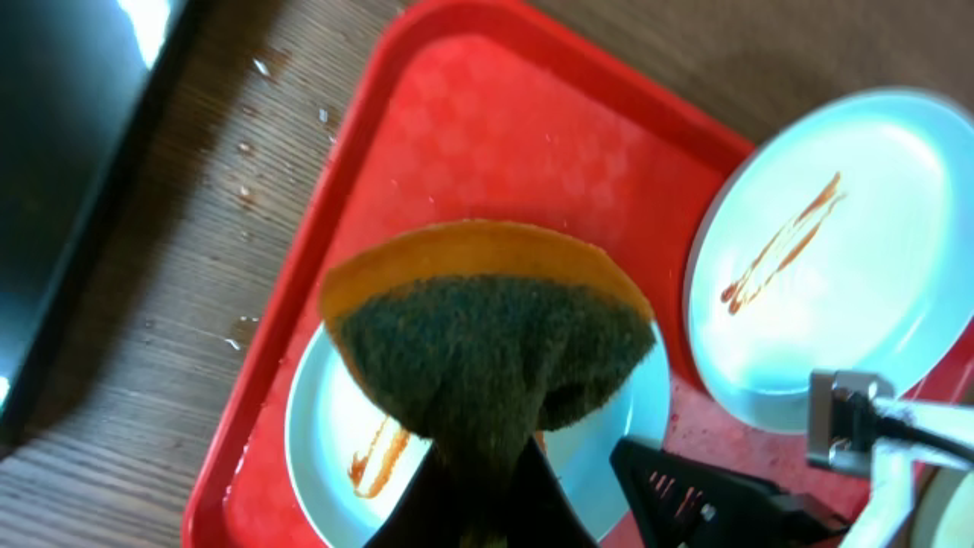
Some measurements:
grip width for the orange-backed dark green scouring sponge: 0.044 m
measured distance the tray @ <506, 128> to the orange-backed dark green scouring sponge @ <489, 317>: 0.170 m
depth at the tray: 0.229 m
